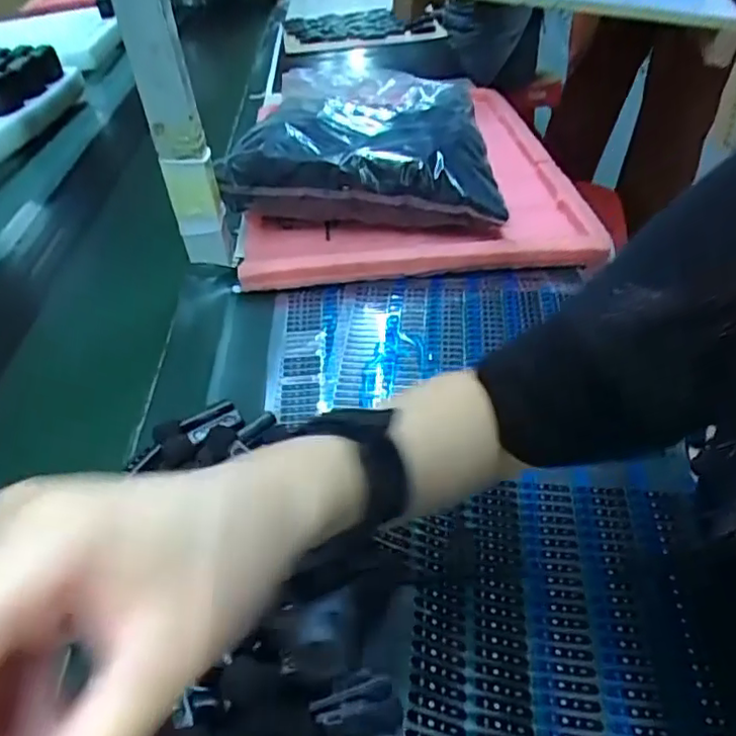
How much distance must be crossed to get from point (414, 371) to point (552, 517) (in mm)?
173

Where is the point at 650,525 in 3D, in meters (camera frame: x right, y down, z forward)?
(0.186, 0.104, 0.410)

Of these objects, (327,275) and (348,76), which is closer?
(327,275)

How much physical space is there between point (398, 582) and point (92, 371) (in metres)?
0.749

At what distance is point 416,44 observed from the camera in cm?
127.0

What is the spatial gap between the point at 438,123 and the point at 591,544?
446mm

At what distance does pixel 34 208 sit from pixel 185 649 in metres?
1.233

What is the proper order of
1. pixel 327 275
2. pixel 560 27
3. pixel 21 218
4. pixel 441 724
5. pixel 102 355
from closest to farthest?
pixel 441 724
pixel 327 275
pixel 102 355
pixel 21 218
pixel 560 27

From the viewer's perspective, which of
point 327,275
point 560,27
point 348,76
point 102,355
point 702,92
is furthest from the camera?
point 560,27

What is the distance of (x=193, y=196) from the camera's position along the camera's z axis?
2.045 ft

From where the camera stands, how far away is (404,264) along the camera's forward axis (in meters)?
0.624

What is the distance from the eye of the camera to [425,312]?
591 millimetres

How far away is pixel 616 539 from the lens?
40.4 cm

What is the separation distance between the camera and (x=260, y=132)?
0.673 m

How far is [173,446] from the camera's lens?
45.9 centimetres

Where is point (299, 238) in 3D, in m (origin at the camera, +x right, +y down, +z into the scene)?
(-0.076, -0.144, 0.690)

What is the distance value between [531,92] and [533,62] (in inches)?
3.19

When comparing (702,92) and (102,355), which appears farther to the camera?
(702,92)

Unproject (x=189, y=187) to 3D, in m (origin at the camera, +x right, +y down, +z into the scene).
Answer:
(-0.176, -0.178, 0.616)

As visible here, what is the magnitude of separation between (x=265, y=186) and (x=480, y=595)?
0.458 meters

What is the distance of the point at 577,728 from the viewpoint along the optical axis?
0.320 meters

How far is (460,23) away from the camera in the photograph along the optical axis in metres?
1.669

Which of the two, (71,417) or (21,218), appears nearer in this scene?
(71,417)
